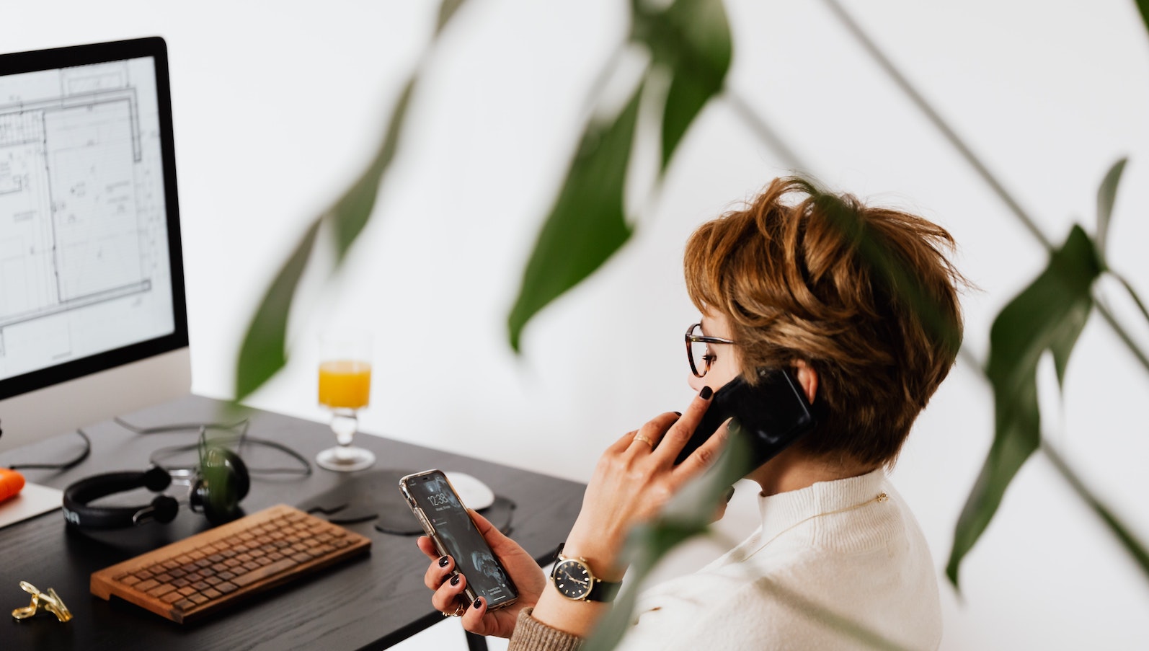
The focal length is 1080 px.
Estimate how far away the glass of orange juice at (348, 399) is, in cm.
164.6
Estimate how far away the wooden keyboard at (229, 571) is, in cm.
120.8
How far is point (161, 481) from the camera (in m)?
1.343
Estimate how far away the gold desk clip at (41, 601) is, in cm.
110.1
